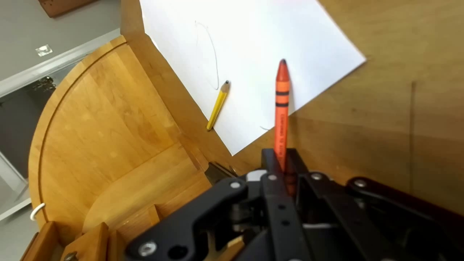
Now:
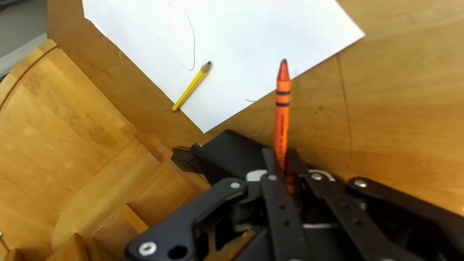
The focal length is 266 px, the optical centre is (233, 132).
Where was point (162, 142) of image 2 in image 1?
[202, 152]
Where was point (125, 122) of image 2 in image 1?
[172, 123]
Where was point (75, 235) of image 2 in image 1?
[103, 223]
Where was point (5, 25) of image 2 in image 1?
[100, 14]
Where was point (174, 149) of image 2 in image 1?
[210, 163]
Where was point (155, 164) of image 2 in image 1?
[192, 171]
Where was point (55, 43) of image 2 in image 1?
[125, 39]
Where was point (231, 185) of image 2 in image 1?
on the gripper
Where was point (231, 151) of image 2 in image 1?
hidden
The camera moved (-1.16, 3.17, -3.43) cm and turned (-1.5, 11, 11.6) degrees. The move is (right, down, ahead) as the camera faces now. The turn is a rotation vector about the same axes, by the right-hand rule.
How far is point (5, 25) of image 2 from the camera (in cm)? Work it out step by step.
In image 1: (100, 14)
Lens distortion: small
Corrected for the turn = (100, 14) rotated by (1.5, -11, -11.6) degrees = (0, 28)
Parallax in x = 0 - 5 = -5 px, too small to triangulate
Estimated depth ≈ 233.8 cm
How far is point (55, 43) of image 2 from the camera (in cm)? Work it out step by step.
In image 1: (125, 39)
Lens distortion: small
Corrected for the turn = (125, 39) rotated by (1.5, -11, -11.6) degrees = (38, 52)
Parallax in x = 38 - 55 = -17 px
Pixels from centre = 38 - 233 = -195 px
Depth = (focal length · move right - pixels from centre · move ahead) / parallax = (266 · (-1.16) - (-195) · (-3.43)) / (-17) = (-308.56 - 668.85) / (-17) = -977.41 / (-17) = 57.5 cm
